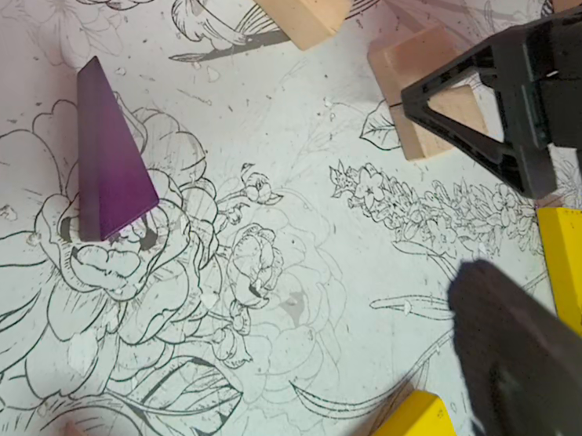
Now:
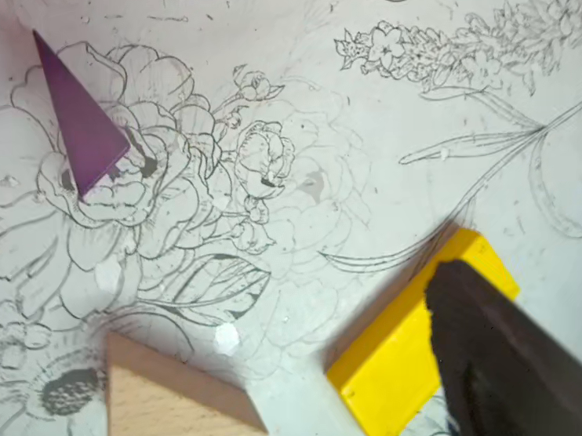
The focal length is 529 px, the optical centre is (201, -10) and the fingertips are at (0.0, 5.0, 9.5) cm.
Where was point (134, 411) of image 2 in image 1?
out of view
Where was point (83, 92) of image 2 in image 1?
[128, 132]
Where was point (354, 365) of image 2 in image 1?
out of view
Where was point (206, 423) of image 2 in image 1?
out of view
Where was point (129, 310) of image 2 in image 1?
[94, 401]
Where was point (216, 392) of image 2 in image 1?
out of view
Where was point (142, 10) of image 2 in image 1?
[173, 81]
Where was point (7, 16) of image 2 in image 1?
[51, 42]
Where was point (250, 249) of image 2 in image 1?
[227, 361]
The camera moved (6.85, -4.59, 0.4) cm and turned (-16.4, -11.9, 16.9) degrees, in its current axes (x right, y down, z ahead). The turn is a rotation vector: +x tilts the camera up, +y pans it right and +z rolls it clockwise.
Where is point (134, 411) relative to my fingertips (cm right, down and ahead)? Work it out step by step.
Match in image 1: out of view, so can't triangulate
Depth ≈ 19.0 cm
Right of the camera ≈ -2.4 cm
Down from the camera ≈ 14.2 cm
Offset = (right, down, depth) − fingertips = (-2.4, 14.2, 19.0) − (0.0, 5.0, 9.5) = (-2.4, 9.2, 9.5) cm
Between the fingers? no
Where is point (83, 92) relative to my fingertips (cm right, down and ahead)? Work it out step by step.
Match in image 1: (128, 132)
Lens distortion: small
Corrected for the turn = (128, 132) rotated by (16.4, 11.9, -16.9) degrees = (259, -23)
Shift in x = 259 − 83 = 176 px
Pixels from centre = 259 − 201 = 58 px
Depth = (focal length × move right − pixels from centre × move ahead) / shift = (529 × 6.85 − 58 × 0.4) / 176 = (3623.65 − 23.2) / 176 = 3600.45 / 176 = 20.5 cm
Right of the camera ≈ -4.5 cm
Down from the camera ≈ 3.7 cm
Offset = (right, down, depth) − fingertips = (-4.5, 3.7, 20.5) − (0.0, 5.0, 9.5) = (-4.5, -1.3, 11.0) cm
Between the fingers? no
